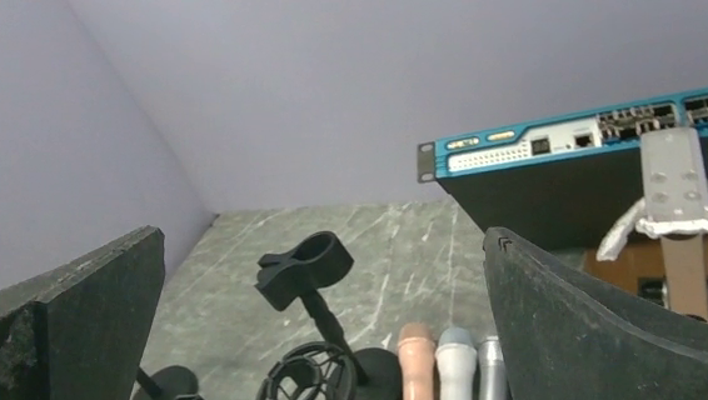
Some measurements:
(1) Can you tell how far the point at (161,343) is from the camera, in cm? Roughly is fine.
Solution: 92 cm
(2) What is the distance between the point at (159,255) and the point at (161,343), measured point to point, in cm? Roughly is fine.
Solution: 84 cm
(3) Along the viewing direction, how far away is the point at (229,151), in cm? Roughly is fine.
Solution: 105 cm
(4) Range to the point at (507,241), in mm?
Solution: 129 mm
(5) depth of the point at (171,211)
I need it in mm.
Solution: 1127 mm
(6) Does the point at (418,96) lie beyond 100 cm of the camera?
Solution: no
